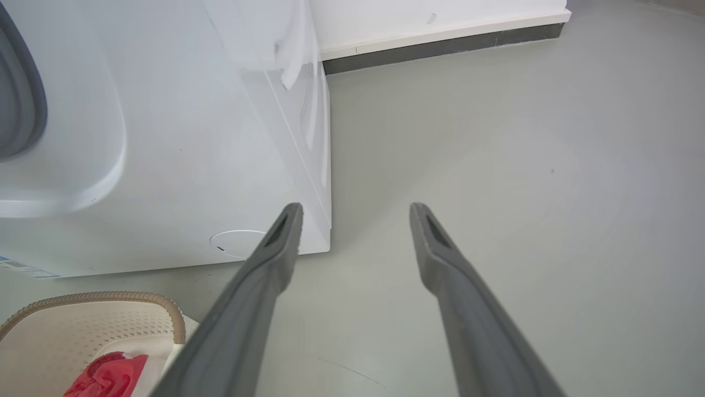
**What distance is there between the dark skirting at (440,47) and the point at (508,15), in centimetres?**
The distance is about 18.5 centimetres.

**What distance is there between the basket at (82,331) and the point at (107,55), in centimetres?**
The distance is about 44.9 centimetres.

**What distance is there between the point at (401,65) and the point at (400,226), in centimetres?**
The distance is about 53.3 centimetres.

